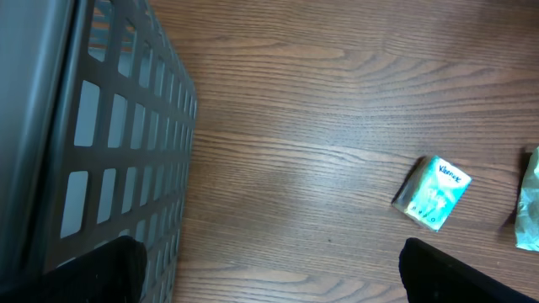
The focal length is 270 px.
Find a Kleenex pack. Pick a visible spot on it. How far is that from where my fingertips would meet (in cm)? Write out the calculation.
Where the fingertips would meet: pixel (267, 249), depth ~ 9.5 cm
Kleenex pack: pixel (436, 184), depth ~ 30.6 cm
Forward = object depth - fingertip depth = 30.6 - 9.5 = 21.1 cm
Right of the fingertips ~ 18.8 cm
Down from the fingertips ~ 0.3 cm
Distance = sqrt(forward**2 + right**2 + down**2) = sqrt(21.1**2 + 18.8**2 + 0.3**2) = 28.3 cm
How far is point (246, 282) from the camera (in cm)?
33.8
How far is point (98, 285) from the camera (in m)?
0.075
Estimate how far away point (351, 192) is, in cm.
33.7
